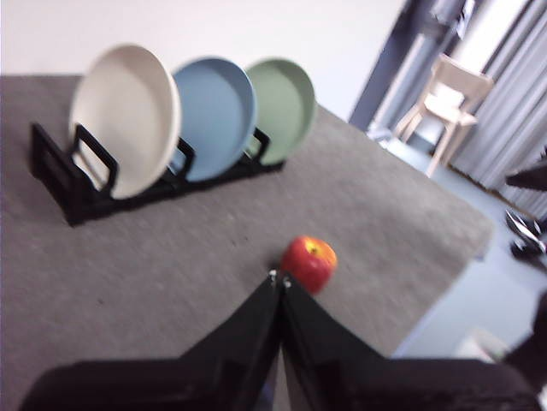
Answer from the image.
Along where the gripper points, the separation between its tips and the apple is 0.311 m.
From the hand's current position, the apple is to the right.
